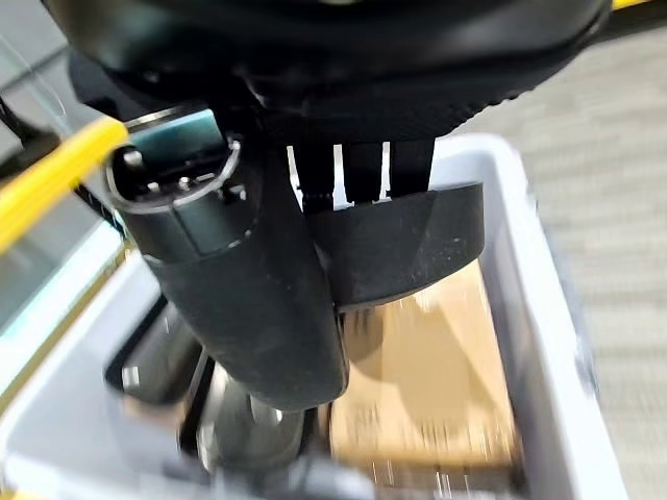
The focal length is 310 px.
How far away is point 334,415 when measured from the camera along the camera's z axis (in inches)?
10.64

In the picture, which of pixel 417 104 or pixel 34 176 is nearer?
pixel 417 104

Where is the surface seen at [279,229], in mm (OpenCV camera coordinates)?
(-12, -6, 70)

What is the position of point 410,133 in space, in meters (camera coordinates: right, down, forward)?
(0.017, -0.027, 0.071)

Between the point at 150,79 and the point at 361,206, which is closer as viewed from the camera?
the point at 150,79

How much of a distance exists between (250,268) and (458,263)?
5.9 cm

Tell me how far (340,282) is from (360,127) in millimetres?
40

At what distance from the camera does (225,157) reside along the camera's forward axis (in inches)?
2.38

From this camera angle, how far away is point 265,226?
0.218 feet

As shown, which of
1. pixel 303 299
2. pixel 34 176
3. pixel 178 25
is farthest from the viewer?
pixel 34 176

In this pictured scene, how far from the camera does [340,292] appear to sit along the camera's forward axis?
8.9cm

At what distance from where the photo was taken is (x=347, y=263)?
87mm

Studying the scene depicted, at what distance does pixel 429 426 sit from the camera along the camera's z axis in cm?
24.0

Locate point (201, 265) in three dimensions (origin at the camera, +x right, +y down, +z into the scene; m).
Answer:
(-0.027, 0.002, 0.065)

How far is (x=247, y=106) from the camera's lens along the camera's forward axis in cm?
6.1

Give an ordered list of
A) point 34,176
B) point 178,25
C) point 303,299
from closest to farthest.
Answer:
point 178,25 → point 303,299 → point 34,176

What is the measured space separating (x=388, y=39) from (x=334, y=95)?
13mm

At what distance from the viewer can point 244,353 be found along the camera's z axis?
8.0 centimetres

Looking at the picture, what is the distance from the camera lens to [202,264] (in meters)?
0.065

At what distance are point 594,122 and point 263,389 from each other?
137.6 cm

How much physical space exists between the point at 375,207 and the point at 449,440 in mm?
221

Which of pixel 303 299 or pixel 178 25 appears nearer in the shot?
pixel 178 25
